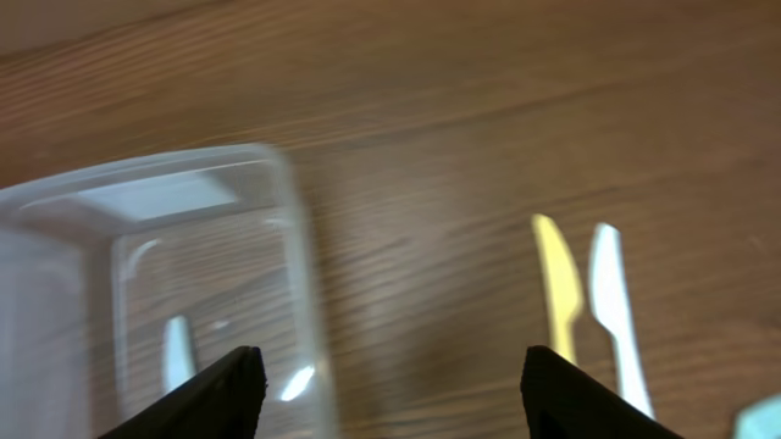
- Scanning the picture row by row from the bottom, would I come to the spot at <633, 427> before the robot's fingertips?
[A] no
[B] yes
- B
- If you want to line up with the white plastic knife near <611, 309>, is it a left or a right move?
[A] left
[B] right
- B
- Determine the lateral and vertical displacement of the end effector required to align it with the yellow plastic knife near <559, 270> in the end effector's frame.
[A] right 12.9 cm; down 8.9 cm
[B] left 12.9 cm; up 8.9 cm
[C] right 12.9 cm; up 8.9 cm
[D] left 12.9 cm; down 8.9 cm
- A
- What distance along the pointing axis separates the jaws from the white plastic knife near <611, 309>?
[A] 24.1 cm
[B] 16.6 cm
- B
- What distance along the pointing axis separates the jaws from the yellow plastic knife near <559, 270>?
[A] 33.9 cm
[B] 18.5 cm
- B
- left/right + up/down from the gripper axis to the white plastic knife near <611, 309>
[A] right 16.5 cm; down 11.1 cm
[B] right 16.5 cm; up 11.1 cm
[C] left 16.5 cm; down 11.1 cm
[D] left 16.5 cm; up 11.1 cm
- A
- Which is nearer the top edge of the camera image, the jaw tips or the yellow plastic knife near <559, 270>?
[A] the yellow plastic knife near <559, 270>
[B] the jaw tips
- A
